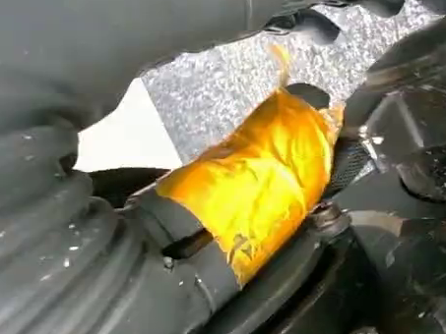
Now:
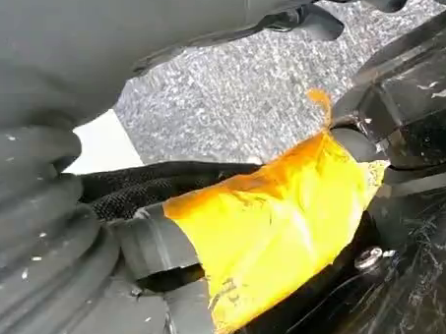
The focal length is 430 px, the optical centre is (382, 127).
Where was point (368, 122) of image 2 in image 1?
[378, 142]
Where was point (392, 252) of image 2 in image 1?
out of view
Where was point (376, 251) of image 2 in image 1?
out of view
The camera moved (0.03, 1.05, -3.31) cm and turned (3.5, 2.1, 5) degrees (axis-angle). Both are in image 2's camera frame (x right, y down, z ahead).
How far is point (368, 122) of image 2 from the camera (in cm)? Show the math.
In image 1: (378, 142)
Lens distortion: small
Corrected for the turn = (378, 142) rotated by (-3.5, -2.1, -5) degrees = (365, 169)
Shift in y = 169 − 122 = 47 px
Pixels from centre = 169 − 127 = 42 px
Depth = (focal length × move down − pixels from centre × move ahead) / shift = (430 × 1.05 − 42 × (-3.31)) / 47 = (451.5 − (-139.02)) / 47 = 590.52 / 47 = 12.6 cm
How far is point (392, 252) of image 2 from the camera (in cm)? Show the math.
In image 1: out of view, so can't triangulate
Depth ≈ 10.1 cm
